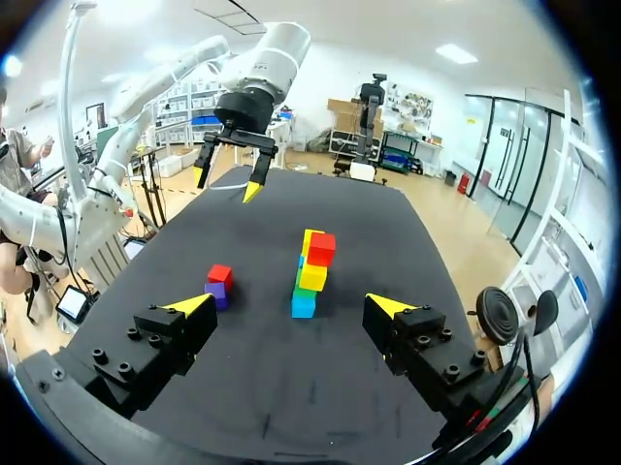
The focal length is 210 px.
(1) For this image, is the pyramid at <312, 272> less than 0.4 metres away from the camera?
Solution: Yes.
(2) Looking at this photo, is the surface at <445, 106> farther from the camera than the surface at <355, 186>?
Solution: Yes.
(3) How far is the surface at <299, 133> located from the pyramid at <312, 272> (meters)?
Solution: 4.30 metres.
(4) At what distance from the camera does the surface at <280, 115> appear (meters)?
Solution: 2.98 metres.
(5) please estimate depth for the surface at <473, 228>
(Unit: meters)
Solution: 2.13 metres.
